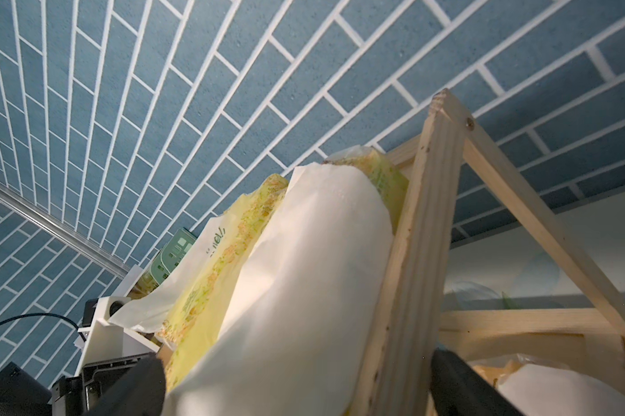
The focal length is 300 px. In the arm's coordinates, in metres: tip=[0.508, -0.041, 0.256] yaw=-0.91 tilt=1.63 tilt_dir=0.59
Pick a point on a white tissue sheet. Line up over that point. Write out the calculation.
White tissue sheet: pixel (296, 288)
Spot straight below the gripper: (290, 366)
Offset right in the picture ~ 0.015 m
Offset up in the picture ~ 0.013 m
Picture right, in the arm's axes = (cos(yaw), sin(yaw)) = (cos(-0.91), sin(-0.91)) = (0.614, -0.790)
Picture up, in the arm's axes = (-sin(yaw), cos(yaw)) = (0.790, 0.614)
Move = offset right * picture right + offset up * picture up = 0.015 * (0.614, -0.790) + 0.013 * (0.790, 0.614) = (0.019, -0.004) m
Goal = tip + move = (0.508, -0.041) + (0.019, -0.004) = (0.527, -0.045) m
Distance to move = sqrt(0.019**2 + (-0.004)**2) = 0.019 m
Already lined up (within 0.02 m)? 0.019 < 0.02, so yes
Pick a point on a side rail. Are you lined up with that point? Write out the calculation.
Side rail: pixel (407, 288)
Spot straight below the gripper: (290, 366)
Offset right in the picture ~ 0.039 m
Offset up in the picture ~ 0.014 m
Picture right, in the arm's axes = (cos(yaw), sin(yaw)) = (cos(-0.91), sin(-0.91)) = (0.614, -0.790)
Picture up, in the arm's axes = (-sin(yaw), cos(yaw)) = (0.790, 0.614)
Move = offset right * picture right + offset up * picture up = 0.039 * (0.614, -0.790) + 0.014 * (0.790, 0.614) = (0.035, -0.022) m
Goal = tip + move = (0.508, -0.041) + (0.035, -0.022) = (0.543, -0.063) m
Distance to move = sqrt(0.035**2 + (-0.022)**2) = 0.041 m
Lined up (within 0.02 m)? 0.041 >= 0.02, so no
